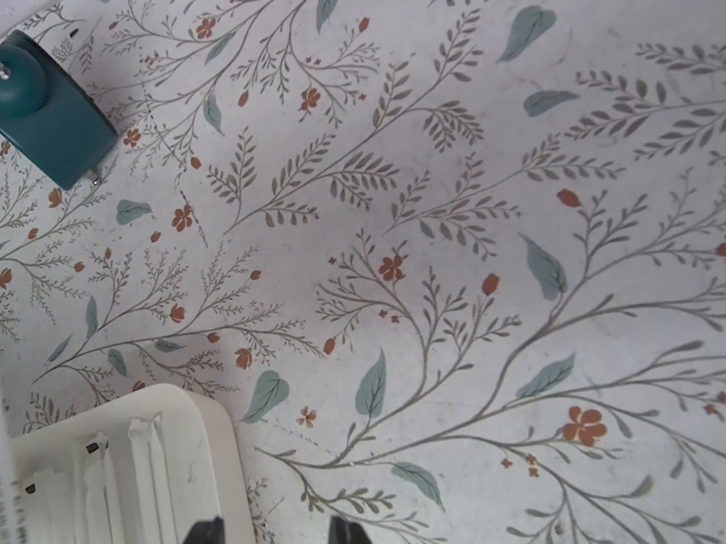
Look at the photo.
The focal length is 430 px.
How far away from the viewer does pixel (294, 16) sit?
0.295 metres
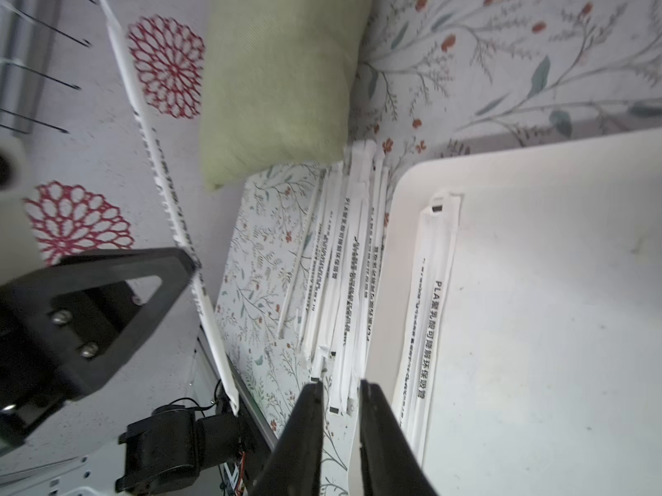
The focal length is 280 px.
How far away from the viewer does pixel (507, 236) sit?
0.200 metres
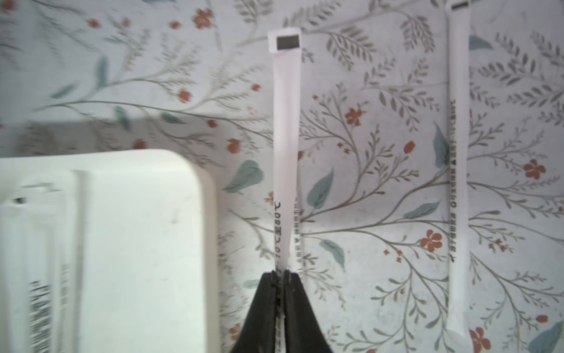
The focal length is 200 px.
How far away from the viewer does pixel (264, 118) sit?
0.158 metres
